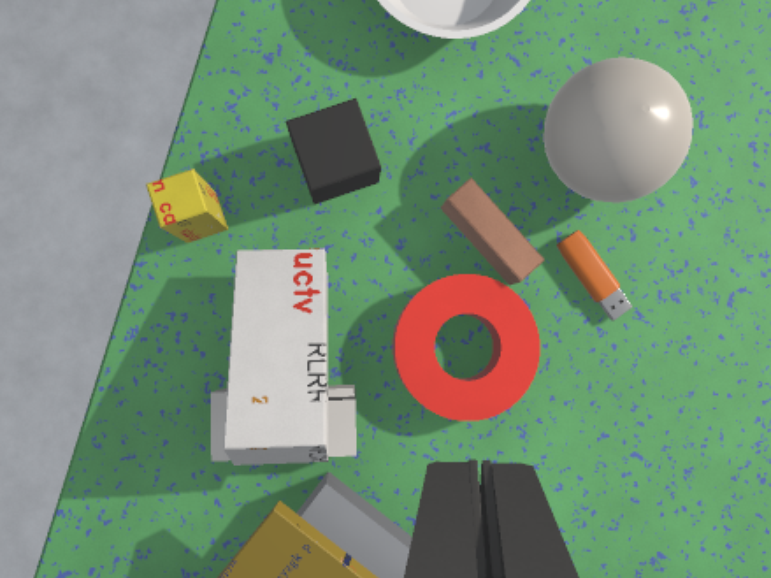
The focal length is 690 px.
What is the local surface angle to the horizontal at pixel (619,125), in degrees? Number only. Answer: 23
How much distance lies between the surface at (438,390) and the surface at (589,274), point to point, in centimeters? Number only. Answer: 9.6
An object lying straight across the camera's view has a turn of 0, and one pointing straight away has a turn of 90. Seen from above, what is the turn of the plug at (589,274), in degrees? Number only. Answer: 55
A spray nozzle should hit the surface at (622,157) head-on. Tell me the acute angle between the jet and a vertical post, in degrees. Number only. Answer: 39
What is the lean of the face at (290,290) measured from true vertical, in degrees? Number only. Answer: 66
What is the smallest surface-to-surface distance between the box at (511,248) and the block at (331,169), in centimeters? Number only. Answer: 3.4
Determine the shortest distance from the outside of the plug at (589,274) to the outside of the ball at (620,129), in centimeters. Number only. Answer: 1.8
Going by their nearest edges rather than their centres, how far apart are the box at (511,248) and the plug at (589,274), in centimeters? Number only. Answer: 1.5
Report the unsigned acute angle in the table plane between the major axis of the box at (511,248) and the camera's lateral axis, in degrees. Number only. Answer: 48
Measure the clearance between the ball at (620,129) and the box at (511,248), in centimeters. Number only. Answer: 3.1
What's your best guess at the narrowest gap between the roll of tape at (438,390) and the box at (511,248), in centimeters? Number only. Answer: 0.4
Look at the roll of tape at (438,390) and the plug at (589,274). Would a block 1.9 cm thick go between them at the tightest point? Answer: yes
